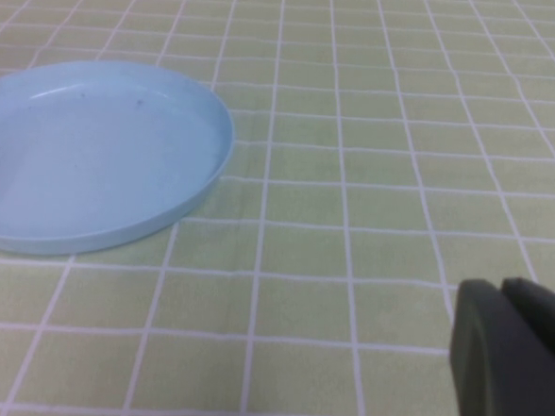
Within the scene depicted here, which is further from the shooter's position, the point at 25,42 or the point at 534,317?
the point at 25,42

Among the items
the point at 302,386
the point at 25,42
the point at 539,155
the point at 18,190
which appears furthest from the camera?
the point at 25,42

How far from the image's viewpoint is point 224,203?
13.89 inches

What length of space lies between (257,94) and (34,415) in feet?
0.946

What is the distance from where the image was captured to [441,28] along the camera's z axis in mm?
561

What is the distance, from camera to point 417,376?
0.863 feet

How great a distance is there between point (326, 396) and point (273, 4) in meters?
0.452

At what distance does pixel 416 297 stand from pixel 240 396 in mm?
107

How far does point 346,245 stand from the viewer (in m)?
0.328

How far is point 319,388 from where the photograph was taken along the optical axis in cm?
25.7

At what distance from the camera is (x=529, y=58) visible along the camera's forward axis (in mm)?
517

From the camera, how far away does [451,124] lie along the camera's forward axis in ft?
1.407

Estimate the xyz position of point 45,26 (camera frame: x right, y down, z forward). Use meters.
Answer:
(-0.213, -0.167, 0.538)

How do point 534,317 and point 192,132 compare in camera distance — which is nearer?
point 534,317

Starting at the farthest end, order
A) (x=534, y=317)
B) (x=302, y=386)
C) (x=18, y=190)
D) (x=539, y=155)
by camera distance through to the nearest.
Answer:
(x=539, y=155), (x=18, y=190), (x=302, y=386), (x=534, y=317)

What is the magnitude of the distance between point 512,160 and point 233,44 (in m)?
0.264

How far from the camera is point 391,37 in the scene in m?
0.543

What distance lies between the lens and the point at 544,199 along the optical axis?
365mm

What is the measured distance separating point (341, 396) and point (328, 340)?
3.1 cm

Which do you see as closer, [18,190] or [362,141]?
[18,190]

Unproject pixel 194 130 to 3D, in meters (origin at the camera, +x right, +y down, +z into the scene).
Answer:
(-0.058, -0.055, 0.407)

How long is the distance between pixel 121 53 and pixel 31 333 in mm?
298

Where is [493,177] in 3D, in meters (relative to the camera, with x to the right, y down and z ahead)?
(0.143, -0.020, 0.381)
